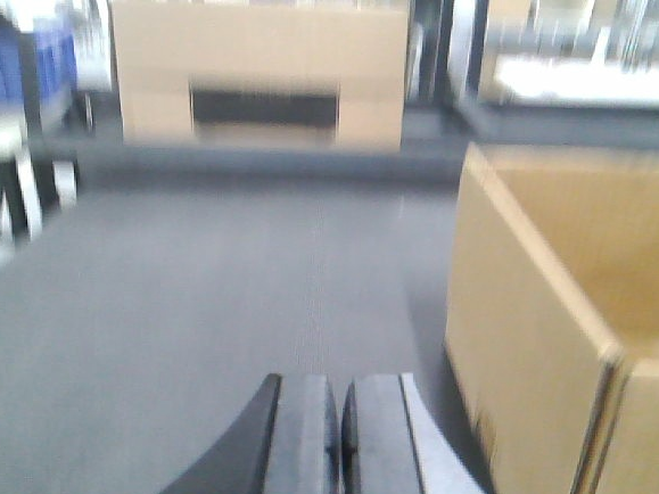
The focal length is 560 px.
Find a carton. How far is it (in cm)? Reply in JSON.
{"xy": [318, 68], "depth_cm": 87.8}
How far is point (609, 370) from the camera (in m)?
0.246
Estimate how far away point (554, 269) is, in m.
0.313
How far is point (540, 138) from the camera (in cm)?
113.8
